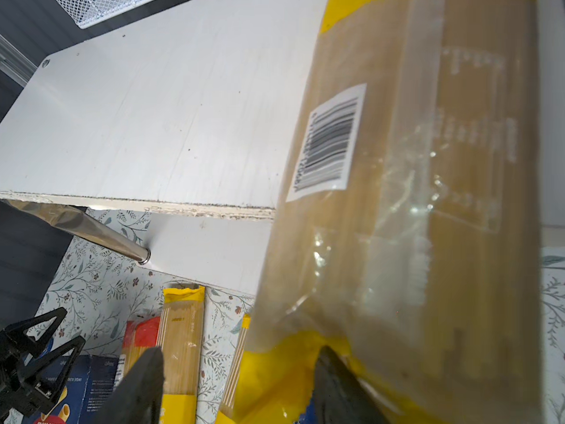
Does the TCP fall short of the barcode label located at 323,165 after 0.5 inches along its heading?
Yep.
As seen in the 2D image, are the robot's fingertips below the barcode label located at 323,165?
Yep.
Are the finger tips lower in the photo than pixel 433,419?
Nope.
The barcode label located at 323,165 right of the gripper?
Yep.
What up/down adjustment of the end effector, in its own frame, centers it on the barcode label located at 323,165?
2.1 inches up.
